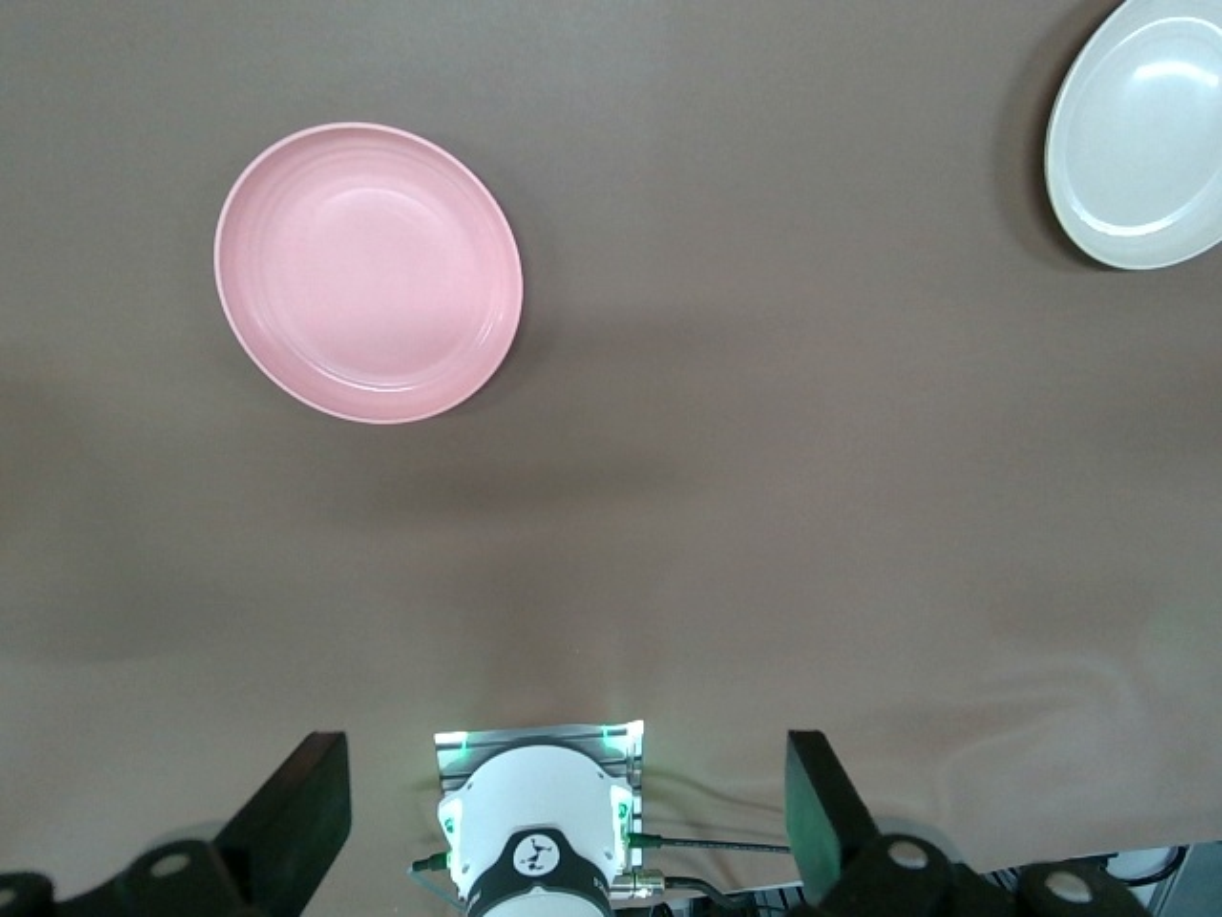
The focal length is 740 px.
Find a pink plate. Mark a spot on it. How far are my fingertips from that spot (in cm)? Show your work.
Where the fingertips would meet: pixel (570, 746), depth ~ 16.4 cm
Pink plate: pixel (369, 272), depth ~ 51.0 cm
Ahead = object depth - fingertip depth = 51.0 - 16.4 = 34.6 cm
Right of the fingertips ~ -16.1 cm
Down from the fingertips ~ -19.7 cm
Distance = sqrt(ahead**2 + right**2 + down**2) = sqrt(34.6**2 + (-16.1)**2 + (-19.7)**2) = 42.9 cm
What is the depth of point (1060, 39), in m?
0.51
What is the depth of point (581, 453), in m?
0.59
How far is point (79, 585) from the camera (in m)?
0.58
